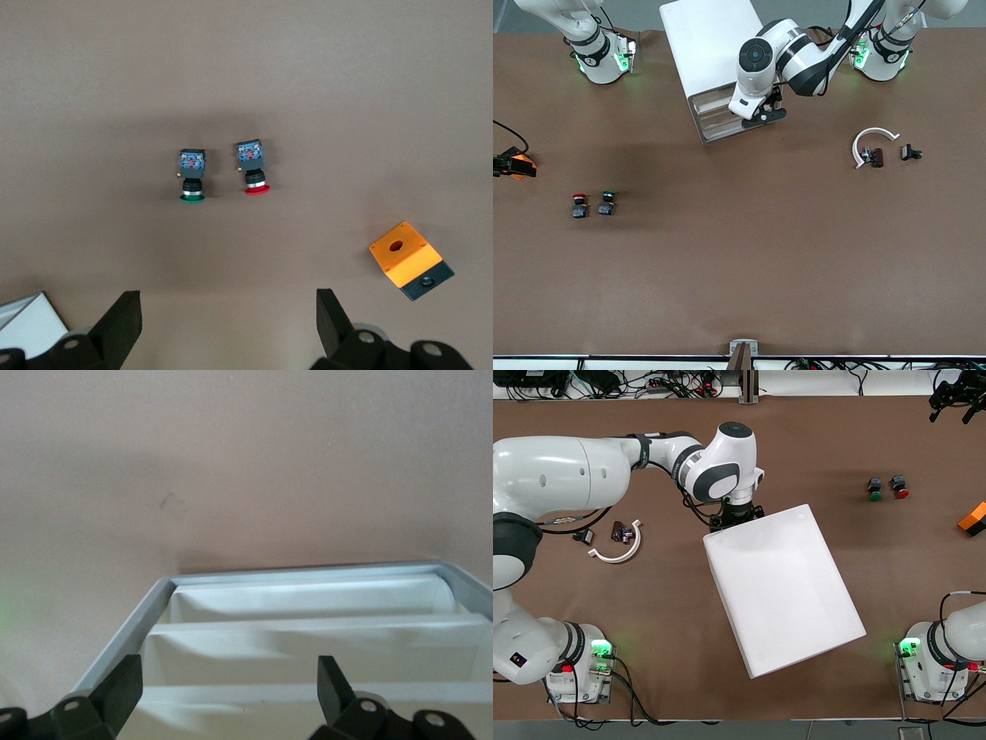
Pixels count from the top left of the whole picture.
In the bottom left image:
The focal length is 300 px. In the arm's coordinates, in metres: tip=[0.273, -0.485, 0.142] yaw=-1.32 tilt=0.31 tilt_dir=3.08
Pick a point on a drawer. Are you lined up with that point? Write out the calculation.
Drawer: at (269, 697)
Going straight down, the gripper lands at: (251, 567)
Gap right in the picture ≈ 0.022 m
Gap up in the picture ≈ -0.011 m
Picture right, in the arm's axes = (cos(yaw), sin(yaw)) = (cos(-1.32), sin(-1.32)) = (0.248, -0.969)
Picture up, in the arm's axes = (-sin(yaw), cos(yaw)) = (0.969, 0.248)
Move = gap right × picture right + gap up × picture up = 0.022 × (0.248, -0.969) + (-0.011) × (0.969, 0.248) = (-0.005, -0.024) m
New position = tip + move = (0.273, -0.485) + (-0.005, -0.024) = (0.268, -0.509) m
Distance to move = √((-0.005)² + (-0.024)²) = 0.025 m
Lined up (within 0.02 m)? 0.025 ≥ 0.02, so no
